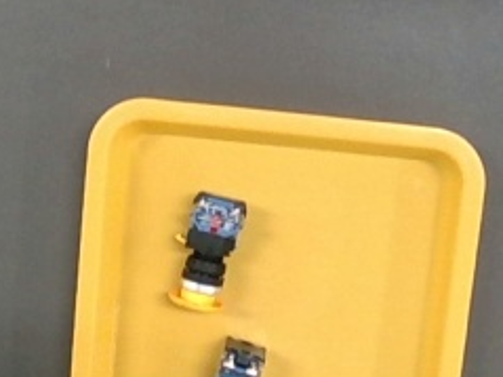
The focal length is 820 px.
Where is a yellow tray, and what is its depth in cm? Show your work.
Position in the image: (373, 243)
Edge pixels: (73, 328), (463, 371)
Apparent span = sqrt((463 - 73)^2 + (371 - 328)^2) = 392 px
Physical span ≈ 27.0 cm
Distance = focal length * physical span / apparent span = 820 * 27.0 / 392 = 56.5 cm
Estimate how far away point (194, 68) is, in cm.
57.0
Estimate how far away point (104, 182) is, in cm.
55.0
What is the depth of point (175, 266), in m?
0.583
